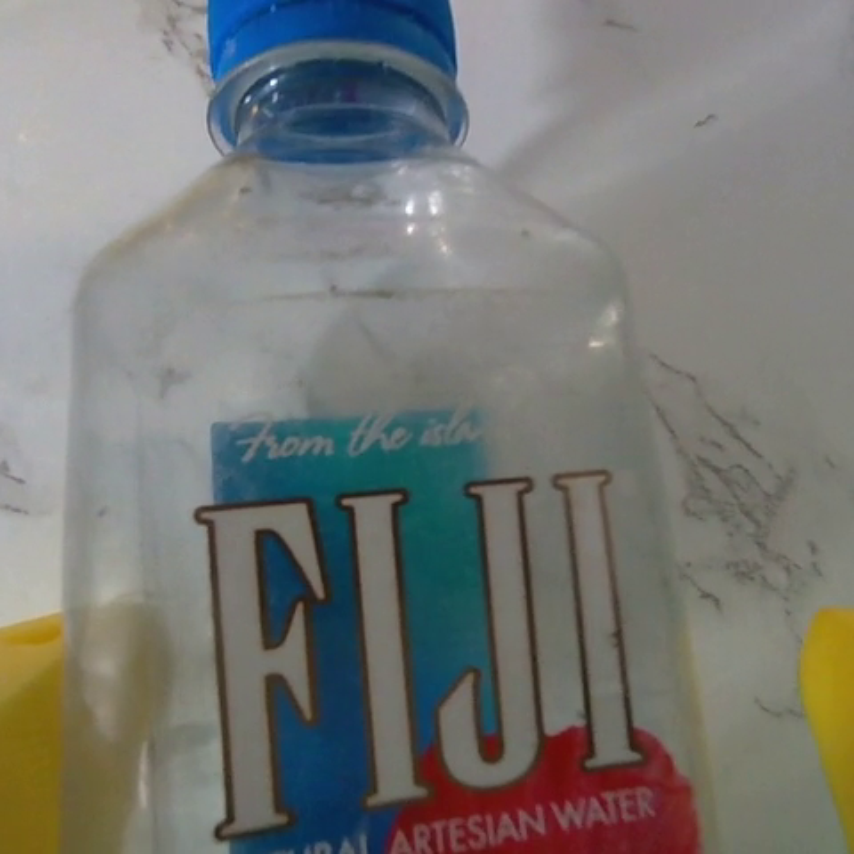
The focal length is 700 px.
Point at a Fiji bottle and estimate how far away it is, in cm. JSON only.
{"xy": [372, 609], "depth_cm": 5.4}
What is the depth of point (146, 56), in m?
0.116
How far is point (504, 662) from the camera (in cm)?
5.4
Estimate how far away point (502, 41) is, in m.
0.127
